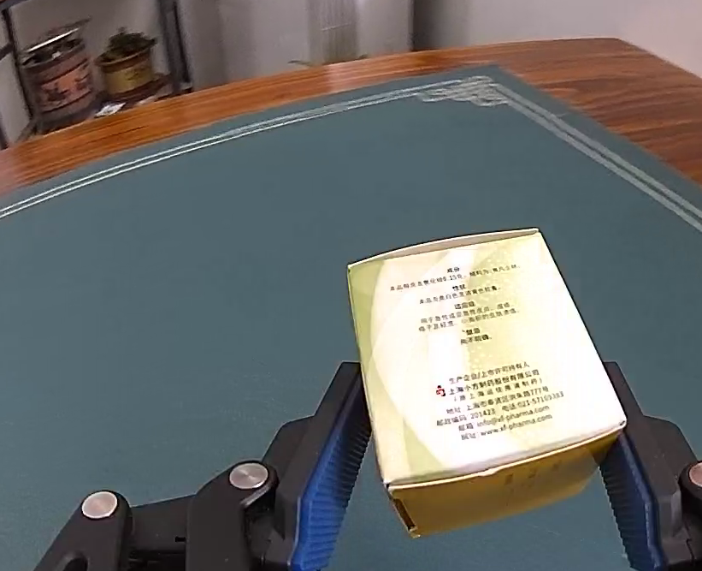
Question: does the spot at pixel (617,5) sit closer to the lens than the spot at pixel (138,92) does
True or false?
Answer: true

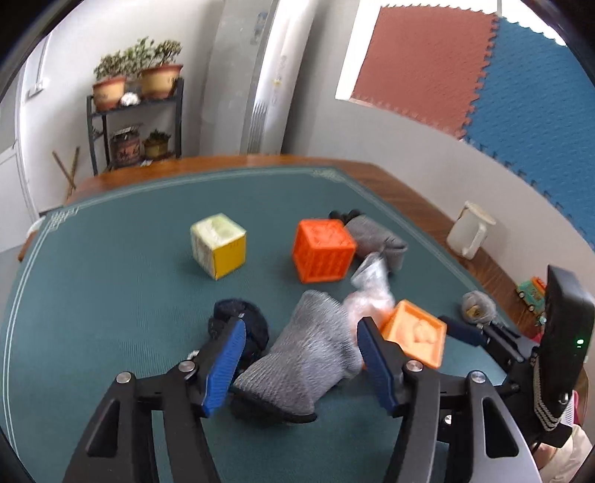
Question: does the spot at pixel (410,135) sit closer to the lens than the spot at pixel (380,324) does
True or false?
Answer: false

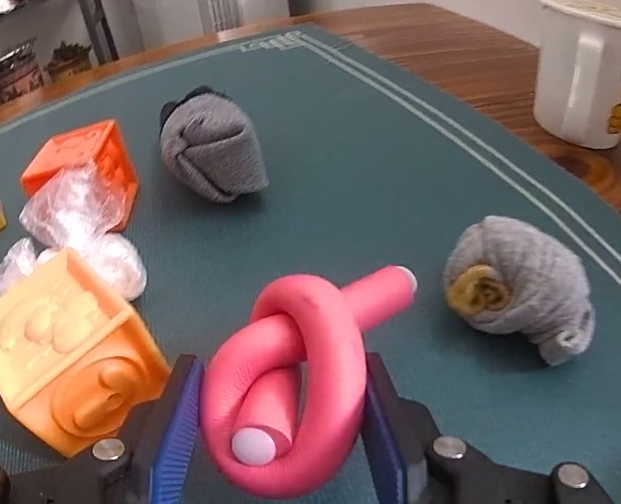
Question: does the spot at pixel (293,69) sit closer to the lens than the spot at pixel (319,150) does
True or false?
Answer: false

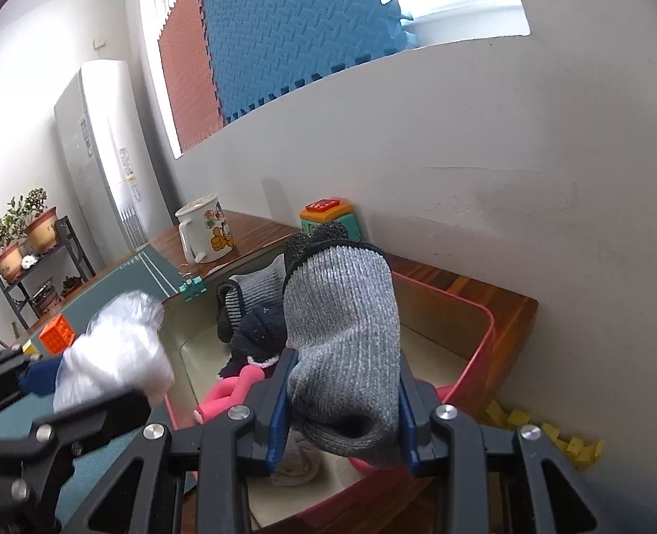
Question: does the spot at pixel (451,153) sit closer to the lens than the spot at pixel (557,141) does
True or false?
Answer: false

